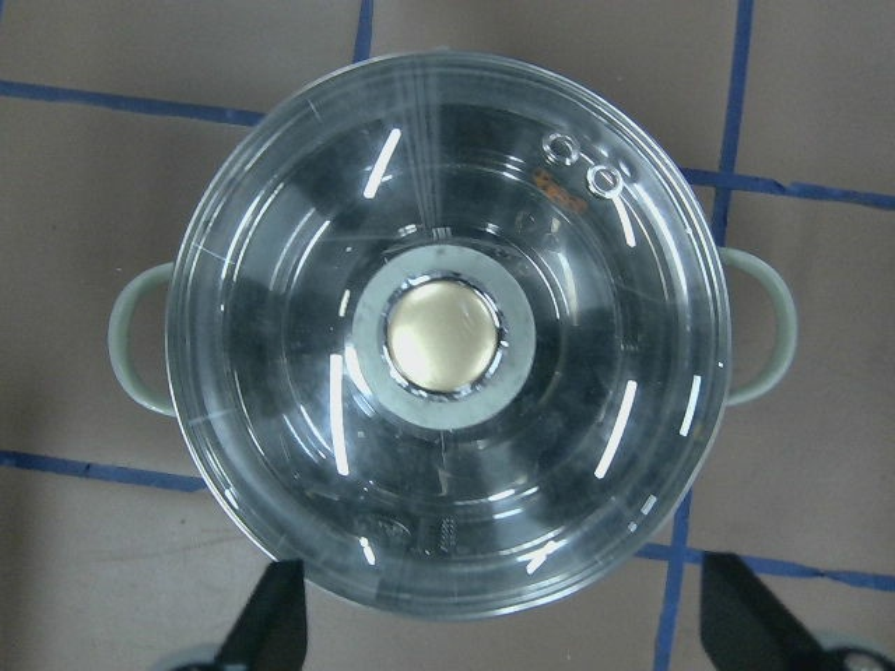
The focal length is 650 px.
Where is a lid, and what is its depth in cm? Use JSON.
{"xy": [449, 338], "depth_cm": 22.3}
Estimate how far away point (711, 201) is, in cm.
41.2
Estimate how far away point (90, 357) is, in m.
0.420
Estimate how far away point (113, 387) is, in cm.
41.9
